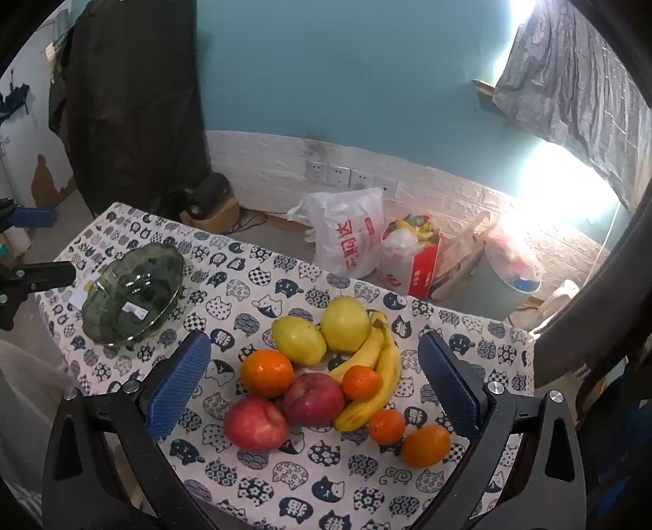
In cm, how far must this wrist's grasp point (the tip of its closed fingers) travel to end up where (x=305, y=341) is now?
19.7

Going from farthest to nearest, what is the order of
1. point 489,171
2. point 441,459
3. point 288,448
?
point 489,171 → point 288,448 → point 441,459

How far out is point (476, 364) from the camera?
324mm

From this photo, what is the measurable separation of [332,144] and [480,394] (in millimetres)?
867

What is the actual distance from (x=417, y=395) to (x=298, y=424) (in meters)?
0.179

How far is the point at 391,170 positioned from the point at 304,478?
84.3 cm

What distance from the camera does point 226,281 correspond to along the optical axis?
0.412 meters

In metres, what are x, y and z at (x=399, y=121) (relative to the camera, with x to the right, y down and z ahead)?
(0.260, -0.442, 0.656)

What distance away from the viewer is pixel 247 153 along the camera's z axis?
95.6 centimetres

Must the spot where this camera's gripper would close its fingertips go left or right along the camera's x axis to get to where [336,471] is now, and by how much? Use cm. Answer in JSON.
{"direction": "right", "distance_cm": 2.5}

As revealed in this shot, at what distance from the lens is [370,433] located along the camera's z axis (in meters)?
0.258

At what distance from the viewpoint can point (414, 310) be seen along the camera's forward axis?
1.271ft

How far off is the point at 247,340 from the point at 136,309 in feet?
0.795

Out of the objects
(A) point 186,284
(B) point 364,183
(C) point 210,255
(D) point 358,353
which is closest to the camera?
(D) point 358,353

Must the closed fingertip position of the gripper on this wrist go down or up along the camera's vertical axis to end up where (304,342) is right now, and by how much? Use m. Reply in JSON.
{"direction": "down", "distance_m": 0.064}

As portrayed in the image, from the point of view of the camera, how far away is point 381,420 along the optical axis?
0.842 feet

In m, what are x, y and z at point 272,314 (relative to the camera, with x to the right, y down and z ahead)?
(-0.068, 0.081, 0.394)

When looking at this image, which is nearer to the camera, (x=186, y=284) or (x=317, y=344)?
(x=317, y=344)

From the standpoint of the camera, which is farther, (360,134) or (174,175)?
(174,175)

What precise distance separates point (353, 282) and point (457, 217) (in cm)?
59.5

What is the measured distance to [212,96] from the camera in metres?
0.812

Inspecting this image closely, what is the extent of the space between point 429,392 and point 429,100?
2.434 feet

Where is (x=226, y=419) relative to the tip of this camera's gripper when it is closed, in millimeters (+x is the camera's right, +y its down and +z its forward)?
(-100, 136, 100)

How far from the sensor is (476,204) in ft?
2.332

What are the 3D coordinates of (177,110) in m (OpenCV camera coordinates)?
(-0.548, -0.608, 0.748)

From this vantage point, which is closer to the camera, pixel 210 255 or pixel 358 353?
pixel 358 353

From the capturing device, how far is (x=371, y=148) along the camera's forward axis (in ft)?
2.486
